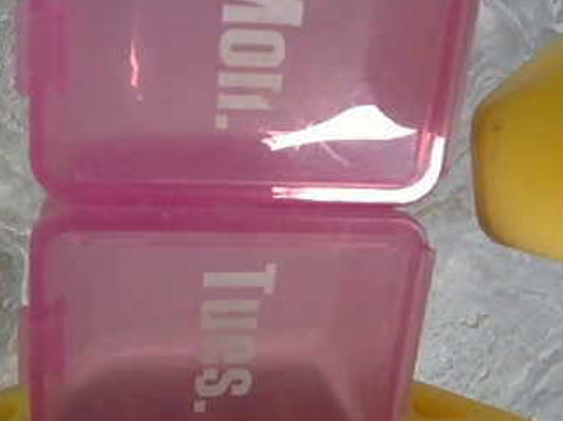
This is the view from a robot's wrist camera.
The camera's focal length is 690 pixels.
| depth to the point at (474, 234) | 30.7 cm |
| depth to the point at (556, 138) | 7.4 cm |
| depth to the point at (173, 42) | 5.6 cm |
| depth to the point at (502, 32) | 33.7 cm |
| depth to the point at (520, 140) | 7.4 cm |
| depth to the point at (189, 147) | 6.0 cm |
